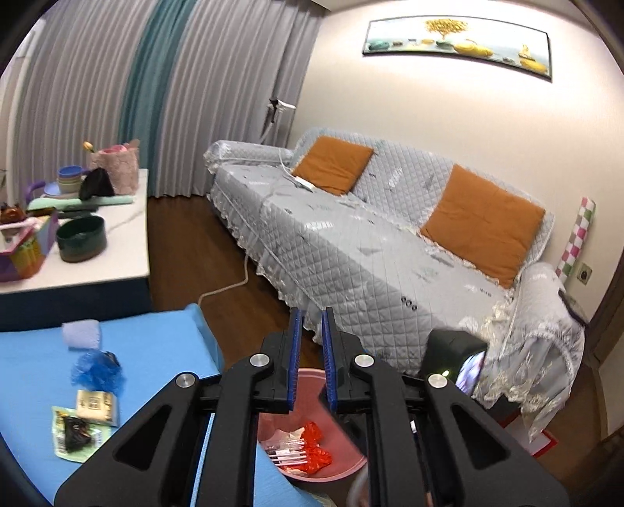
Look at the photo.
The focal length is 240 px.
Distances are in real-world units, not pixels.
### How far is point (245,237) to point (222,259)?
Looks like 20.7 centimeters.

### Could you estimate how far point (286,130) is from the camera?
It's about 227.7 centimeters away.

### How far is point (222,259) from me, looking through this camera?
I'd estimate 129.0 centimeters.

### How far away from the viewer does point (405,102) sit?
It's 128.1 centimeters away.

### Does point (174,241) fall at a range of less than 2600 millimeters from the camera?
yes

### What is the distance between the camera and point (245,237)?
Around 121.7 centimeters.

